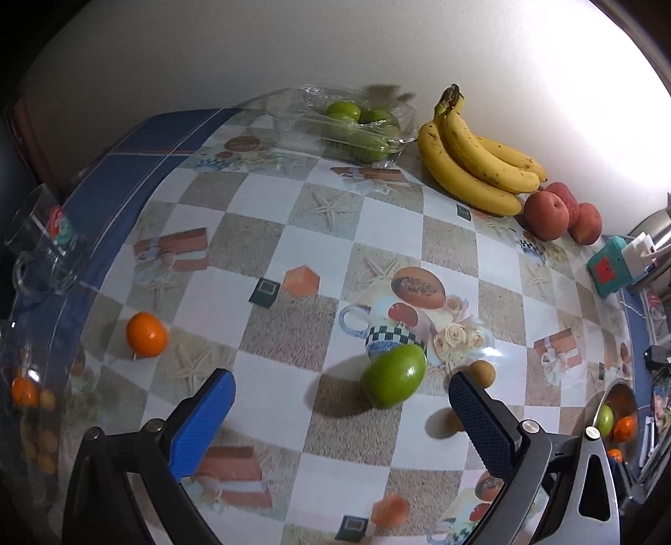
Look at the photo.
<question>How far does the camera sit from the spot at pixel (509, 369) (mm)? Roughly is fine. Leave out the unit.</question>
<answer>201</answer>
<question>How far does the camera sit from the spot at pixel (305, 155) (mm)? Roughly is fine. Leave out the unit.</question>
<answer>292</answer>
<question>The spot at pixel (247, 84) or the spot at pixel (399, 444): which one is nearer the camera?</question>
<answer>spot at pixel (399, 444)</answer>
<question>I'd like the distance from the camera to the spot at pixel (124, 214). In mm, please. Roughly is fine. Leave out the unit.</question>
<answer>227</answer>
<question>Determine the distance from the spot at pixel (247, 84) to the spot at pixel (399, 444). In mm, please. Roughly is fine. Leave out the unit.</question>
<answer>540</answer>
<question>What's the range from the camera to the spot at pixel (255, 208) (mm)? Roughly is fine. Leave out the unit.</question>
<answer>240</answer>
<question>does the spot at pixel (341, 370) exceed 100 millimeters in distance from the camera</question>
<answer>yes</answer>
